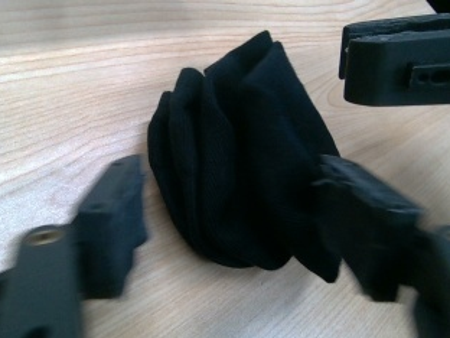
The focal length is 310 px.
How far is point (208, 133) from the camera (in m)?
0.102
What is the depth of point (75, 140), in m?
0.119
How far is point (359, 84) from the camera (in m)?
0.114
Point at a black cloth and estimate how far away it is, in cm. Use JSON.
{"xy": [240, 137], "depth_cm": 10.4}
